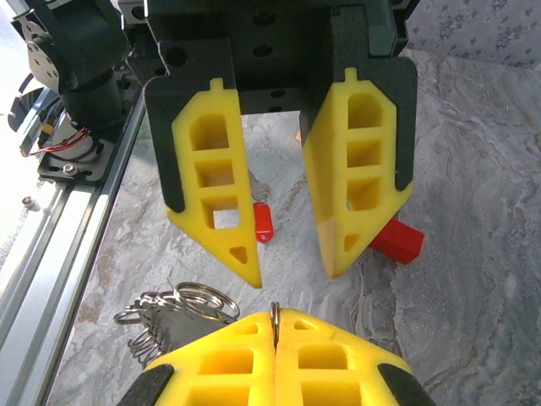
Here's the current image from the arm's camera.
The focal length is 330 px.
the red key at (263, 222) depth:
14.2 in
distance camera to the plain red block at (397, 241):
13.6 in
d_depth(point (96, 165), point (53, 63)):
3.1 in
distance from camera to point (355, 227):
4.1 in
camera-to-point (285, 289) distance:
13.1 in
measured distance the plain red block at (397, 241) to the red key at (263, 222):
5.6 in
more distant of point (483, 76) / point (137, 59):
Point (483, 76)
